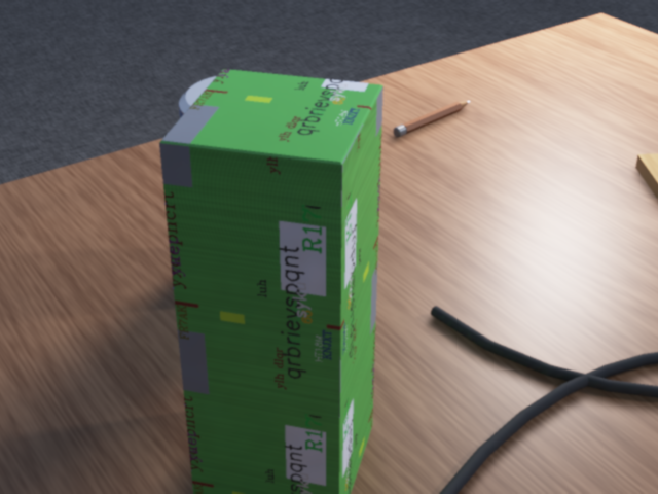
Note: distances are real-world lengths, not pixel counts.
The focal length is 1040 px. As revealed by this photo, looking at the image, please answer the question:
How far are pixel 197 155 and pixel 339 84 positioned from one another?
7.7cm

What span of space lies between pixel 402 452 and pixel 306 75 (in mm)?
2060

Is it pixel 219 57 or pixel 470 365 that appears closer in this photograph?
pixel 470 365

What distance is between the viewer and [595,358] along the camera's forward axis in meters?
0.581

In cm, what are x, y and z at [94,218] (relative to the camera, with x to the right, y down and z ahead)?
(-16.1, -1.9, 70.7)

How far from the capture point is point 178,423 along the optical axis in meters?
0.535

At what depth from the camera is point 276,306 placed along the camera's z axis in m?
0.415

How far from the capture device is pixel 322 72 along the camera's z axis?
2.525 meters

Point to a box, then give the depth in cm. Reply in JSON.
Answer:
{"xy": [276, 279], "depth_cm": 40.8}

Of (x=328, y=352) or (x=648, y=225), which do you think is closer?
(x=328, y=352)

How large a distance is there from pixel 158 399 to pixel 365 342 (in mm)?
136

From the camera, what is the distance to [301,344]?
42.2 centimetres

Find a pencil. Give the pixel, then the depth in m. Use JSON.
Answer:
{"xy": [429, 118], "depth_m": 0.824}

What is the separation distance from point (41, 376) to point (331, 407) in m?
0.206

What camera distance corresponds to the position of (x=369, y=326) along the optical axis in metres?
0.481

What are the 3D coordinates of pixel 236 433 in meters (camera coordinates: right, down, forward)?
(-0.041, 0.083, 0.459)

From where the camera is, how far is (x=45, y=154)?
216.3 centimetres

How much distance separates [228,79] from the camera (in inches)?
17.12

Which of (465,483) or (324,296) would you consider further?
(465,483)
